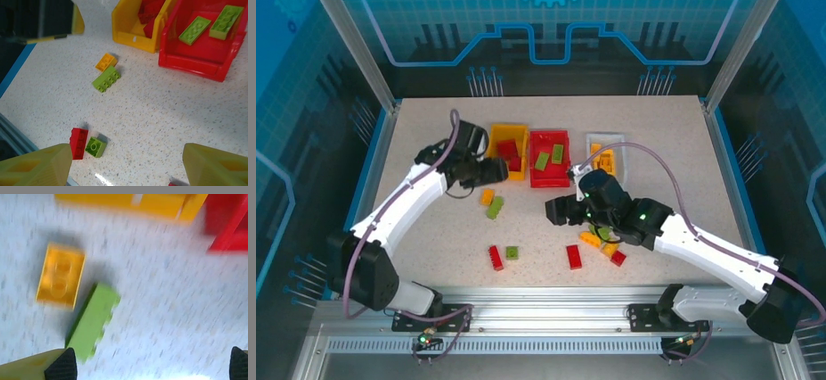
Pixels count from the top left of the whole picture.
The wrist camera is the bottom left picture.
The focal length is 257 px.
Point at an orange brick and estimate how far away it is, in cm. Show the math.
Location: (61, 276)
Edge pixels: (41, 271), (80, 280)
Apparent span = sqrt((80 - 41)^2 + (280 - 271)^2) = 40 px
Actual span: about 3.2 cm
Depth = focal length * actual span / apparent span = 257 * 3.2 / 40 = 20.6 cm
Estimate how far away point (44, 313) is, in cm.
22.8
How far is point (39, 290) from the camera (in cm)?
20.6
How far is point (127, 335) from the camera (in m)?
0.25
